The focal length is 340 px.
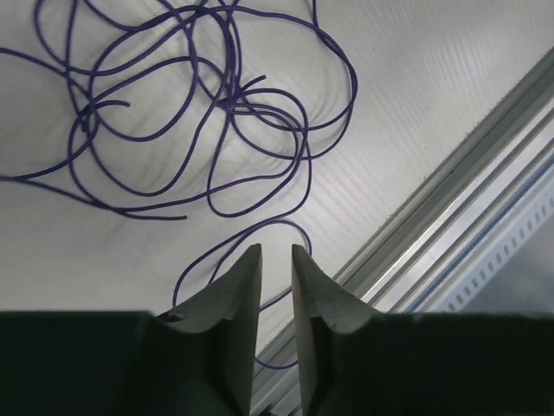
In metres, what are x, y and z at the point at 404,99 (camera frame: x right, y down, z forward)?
(0.085, -0.074, 0.205)

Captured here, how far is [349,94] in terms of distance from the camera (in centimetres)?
18.9

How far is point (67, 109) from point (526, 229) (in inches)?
15.50

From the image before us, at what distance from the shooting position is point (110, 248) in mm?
174

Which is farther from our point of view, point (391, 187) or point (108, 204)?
point (391, 187)

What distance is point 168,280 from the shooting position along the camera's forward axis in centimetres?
19.5

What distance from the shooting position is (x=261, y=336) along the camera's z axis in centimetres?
24.4

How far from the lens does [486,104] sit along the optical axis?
234 millimetres

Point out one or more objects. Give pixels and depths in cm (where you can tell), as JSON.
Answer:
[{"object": "aluminium rail", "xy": [451, 200], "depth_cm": 26.4}, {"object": "loose strand", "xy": [286, 222]}]

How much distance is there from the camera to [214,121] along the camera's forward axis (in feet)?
0.547

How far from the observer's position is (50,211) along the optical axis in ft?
0.511

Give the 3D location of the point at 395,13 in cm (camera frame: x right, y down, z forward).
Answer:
(7.0, -11.2, 17.9)

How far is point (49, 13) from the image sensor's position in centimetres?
12.7

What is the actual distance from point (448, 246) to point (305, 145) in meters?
0.179

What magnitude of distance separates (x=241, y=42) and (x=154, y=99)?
48mm

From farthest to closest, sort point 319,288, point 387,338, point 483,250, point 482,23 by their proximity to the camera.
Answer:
point 483,250
point 482,23
point 319,288
point 387,338

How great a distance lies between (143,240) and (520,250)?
368 millimetres

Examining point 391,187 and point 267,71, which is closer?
point 267,71
